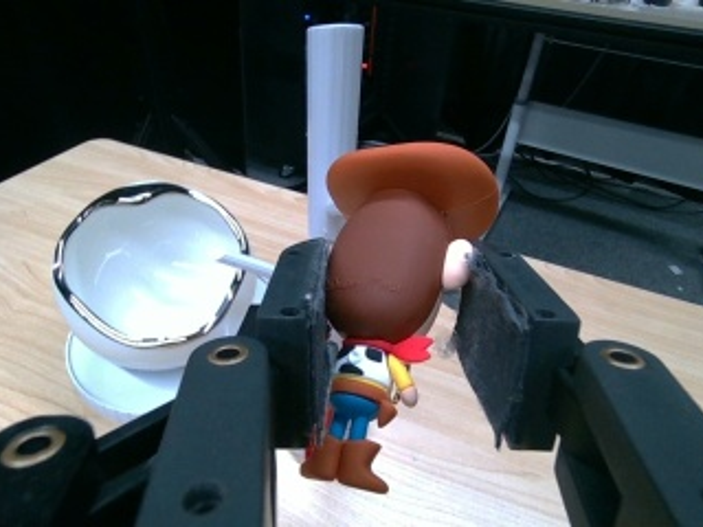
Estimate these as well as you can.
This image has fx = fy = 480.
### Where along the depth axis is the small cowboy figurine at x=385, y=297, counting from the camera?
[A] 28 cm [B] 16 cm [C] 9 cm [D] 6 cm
C

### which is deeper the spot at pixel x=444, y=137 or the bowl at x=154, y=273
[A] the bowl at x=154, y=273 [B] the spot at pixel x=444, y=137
B

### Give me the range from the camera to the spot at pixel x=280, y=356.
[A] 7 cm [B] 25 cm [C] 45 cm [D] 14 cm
A

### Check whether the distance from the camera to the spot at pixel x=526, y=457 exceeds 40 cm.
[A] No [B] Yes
A

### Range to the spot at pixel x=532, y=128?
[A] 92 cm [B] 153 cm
B

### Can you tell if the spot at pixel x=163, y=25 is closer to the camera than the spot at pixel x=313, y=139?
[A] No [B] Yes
A

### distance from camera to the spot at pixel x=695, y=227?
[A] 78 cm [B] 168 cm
B

